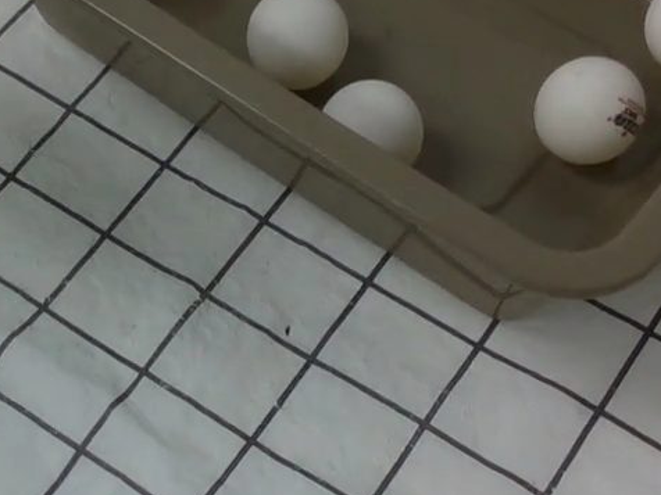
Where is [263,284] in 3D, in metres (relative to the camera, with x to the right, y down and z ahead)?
(-0.025, 0.014, 0.479)

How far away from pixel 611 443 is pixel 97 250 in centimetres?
20.2

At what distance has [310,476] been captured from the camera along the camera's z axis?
44.2cm

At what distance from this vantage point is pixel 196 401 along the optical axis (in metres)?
0.45

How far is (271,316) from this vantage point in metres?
0.47

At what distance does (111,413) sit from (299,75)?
159 mm

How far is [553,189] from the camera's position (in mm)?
509

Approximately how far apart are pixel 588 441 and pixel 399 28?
19.4 cm

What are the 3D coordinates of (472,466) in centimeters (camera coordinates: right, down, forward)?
(5.0, 7.8, 44.9)

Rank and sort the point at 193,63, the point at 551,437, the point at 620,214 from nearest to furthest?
1. the point at 193,63
2. the point at 551,437
3. the point at 620,214

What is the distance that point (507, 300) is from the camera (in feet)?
1.49

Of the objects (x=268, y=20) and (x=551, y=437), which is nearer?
(x=551, y=437)

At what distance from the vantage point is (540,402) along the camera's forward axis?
46.3cm

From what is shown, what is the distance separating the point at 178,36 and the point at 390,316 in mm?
132

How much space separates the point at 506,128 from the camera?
52.2cm

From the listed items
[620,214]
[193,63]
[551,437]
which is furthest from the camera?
[620,214]

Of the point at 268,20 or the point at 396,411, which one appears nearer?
the point at 396,411

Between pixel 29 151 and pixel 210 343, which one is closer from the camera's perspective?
pixel 210 343

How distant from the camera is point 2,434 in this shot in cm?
44.0

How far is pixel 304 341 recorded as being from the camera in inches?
18.44

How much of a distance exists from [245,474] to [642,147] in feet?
0.68

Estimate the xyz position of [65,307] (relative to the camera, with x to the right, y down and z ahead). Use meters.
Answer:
(-0.099, 0.022, 0.468)
